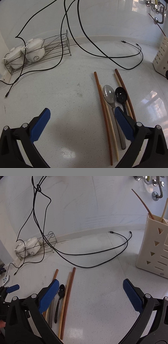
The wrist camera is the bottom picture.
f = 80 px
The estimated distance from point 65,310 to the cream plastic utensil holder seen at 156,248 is 294 millimeters.
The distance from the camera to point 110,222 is 383 millimeters.
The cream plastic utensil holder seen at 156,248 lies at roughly 139 millimeters from the camera.
